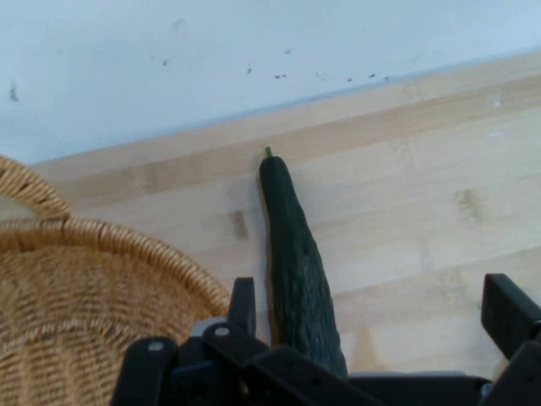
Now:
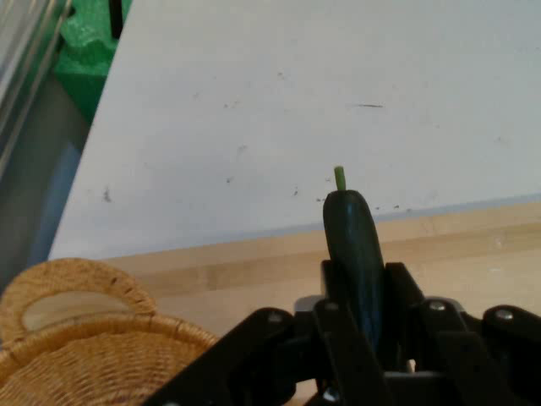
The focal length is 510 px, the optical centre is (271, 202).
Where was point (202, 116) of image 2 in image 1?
out of view
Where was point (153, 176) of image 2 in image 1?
[66, 66]
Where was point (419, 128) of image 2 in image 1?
out of view
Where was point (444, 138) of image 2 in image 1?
out of view
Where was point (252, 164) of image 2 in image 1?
[190, 41]
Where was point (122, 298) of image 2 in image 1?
[18, 197]
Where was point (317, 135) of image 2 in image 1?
out of view
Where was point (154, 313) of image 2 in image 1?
[67, 217]
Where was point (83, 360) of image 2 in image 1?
out of view
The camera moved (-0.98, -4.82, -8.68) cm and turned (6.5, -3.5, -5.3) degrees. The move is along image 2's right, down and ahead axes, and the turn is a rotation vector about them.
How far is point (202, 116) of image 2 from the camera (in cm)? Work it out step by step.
Match in image 1: out of view, so can't triangulate
Estimated depth ≈ 55.3 cm
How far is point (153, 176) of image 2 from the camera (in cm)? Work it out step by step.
Match in image 1: (66, 66)
Lens distortion: small
Corrected for the turn = (66, 66) rotated by (-6.5, 3.5, 5.3) degrees = (116, 113)
Shift in y = 113 - 176 = -63 px
Pixels from centre = 113 - 202 = -89 px
Depth = (focal length · move down - pixels from centre · move ahead) / shift = (510 · (-4.82) - (-89) · (-8.68)) / (-63) = (-2458.2 - 772.52) / (-63) = -3230.72 / (-63) = 51.3 cm
